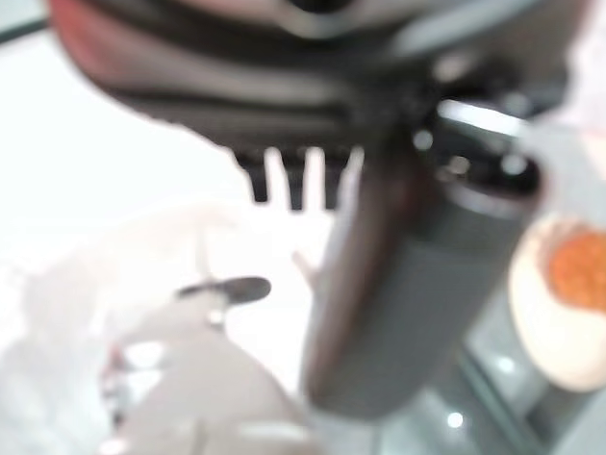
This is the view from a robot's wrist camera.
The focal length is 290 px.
(1) For this photo, is the point at x=370, y=147 or the point at x=188, y=24 closer to the camera? Tell me briefly.
Solution: Should be the point at x=188, y=24.
(2) For this photo, is the point at x=207, y=414 or the point at x=168, y=47 closer to the camera? Tell me briefly.
Solution: Should be the point at x=168, y=47.
(3) For this photo, is the point at x=221, y=365 or the point at x=437, y=216 closer to the camera? Tell me briefly.
Solution: Should be the point at x=437, y=216.
(4) How much distance separates the camera from the point at x=463, y=311? Tell me briefly.
Solution: Roughly 0.062 meters.
(5) Taking depth into account, what's the distance between the point at x=207, y=414 and the point at x=188, y=24? Tell me briefly.
Solution: Looks like 0.204 meters.
